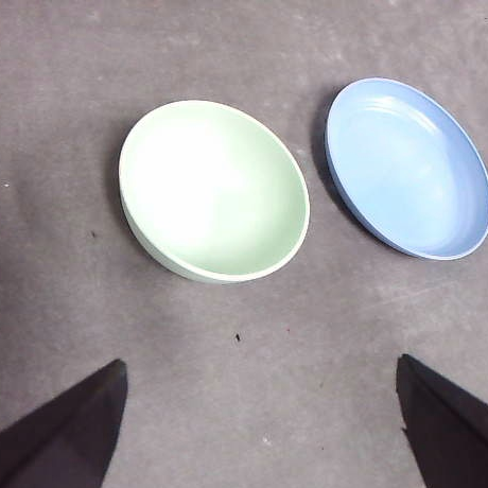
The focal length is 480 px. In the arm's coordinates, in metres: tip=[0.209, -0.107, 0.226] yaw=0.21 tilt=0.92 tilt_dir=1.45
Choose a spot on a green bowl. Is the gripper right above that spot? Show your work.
Green bowl: at (216, 202)
Going straight down, the gripper lands at: (132, 457)
Offset right in the image ≈ 0.040 m
Offset up in the image ≈ 0.185 m
Image right, in the arm's axes = (cos(yaw), sin(yaw)) = (cos(0.21), sin(0.21)) = (0.978, 0.208)
Image up, in the arm's axes = (-sin(yaw), cos(yaw)) = (-0.208, 0.978)
Move = offset right × image right + offset up × image up = 0.040 × (0.978, 0.208) + 0.185 × (-0.208, 0.978) = (0.001, 0.189) m
Goal = tip + move = (0.209, -0.107) + (0.001, 0.189) = (0.210, 0.082) m
Distance to move = √(0.001² + 0.189²) = 0.189 m
Lined up (within 0.02 m)? 0.189 ≥ 0.02, so no
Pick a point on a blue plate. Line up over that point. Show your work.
Blue plate: at (407, 169)
Going straight down, the gripper lands at: (132, 457)
Offset right in the image ≈ 0.243 m
Offset up in the image ≈ 0.283 m
Image right, in the arm's axes = (cos(yaw), sin(yaw)) = (cos(0.21), sin(0.21)) = (0.978, 0.208)
Image up, in the arm's axes = (-sin(yaw), cos(yaw)) = (-0.208, 0.978)
Move = offset right × image right + offset up × image up = 0.243 × (0.978, 0.208) + 0.283 × (-0.208, 0.978) = (0.179, 0.327) m
Goal = tip + move = (0.209, -0.107) + (0.179, 0.327) = (0.388, 0.220) m
Distance to move = √(0.179² + 0.327²) = 0.373 m
Already lined up (within 0.02 m)? 0.373 ≥ 0.02, so no
